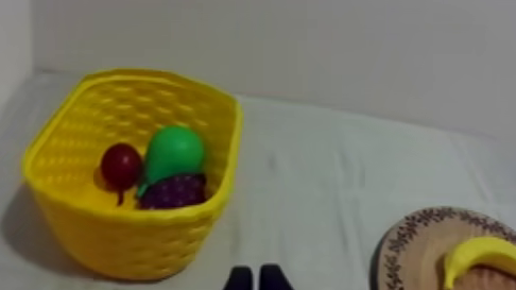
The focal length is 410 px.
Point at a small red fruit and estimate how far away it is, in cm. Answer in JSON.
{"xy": [122, 166], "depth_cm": 42.2}
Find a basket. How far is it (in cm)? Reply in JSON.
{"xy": [140, 238], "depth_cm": 30.7}
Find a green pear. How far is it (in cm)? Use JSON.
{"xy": [173, 153], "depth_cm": 43.1}
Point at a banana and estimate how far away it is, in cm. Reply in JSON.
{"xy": [484, 256], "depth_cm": 41.9}
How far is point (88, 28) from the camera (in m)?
0.601
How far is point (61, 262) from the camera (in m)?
0.368
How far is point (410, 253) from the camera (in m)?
0.430
